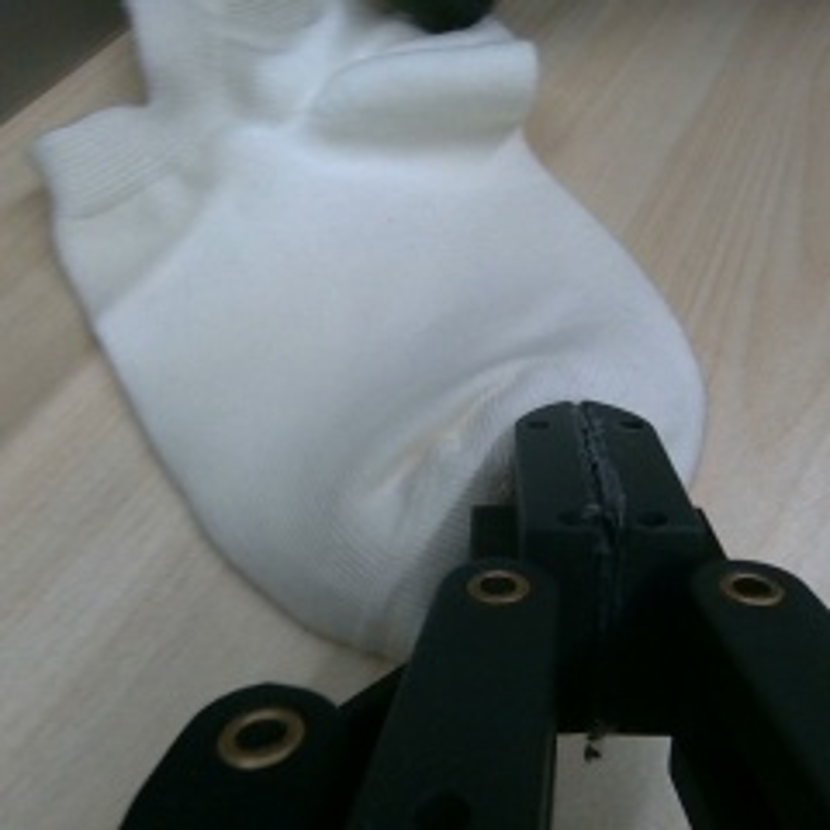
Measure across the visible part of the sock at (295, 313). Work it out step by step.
Actual size: about 8.5 cm
Endpoints: (129, 401), (552, 179)
Size in the image = sqrt((552 - 129)^2 + (401 - 179)^2) = 478 px
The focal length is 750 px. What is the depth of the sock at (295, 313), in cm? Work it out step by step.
Distance from the camera = focal length * actual size / size in the image = 750 * 8.5 / 478 = 13.3 cm
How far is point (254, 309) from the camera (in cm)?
12.3
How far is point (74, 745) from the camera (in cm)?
9.3
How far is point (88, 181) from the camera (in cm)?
12.5
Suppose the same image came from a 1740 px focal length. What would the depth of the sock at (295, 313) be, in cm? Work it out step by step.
Distance from the camera = focal length * actual size / size in the image = 1740 * 8.5 / 478 = 30.9 cm
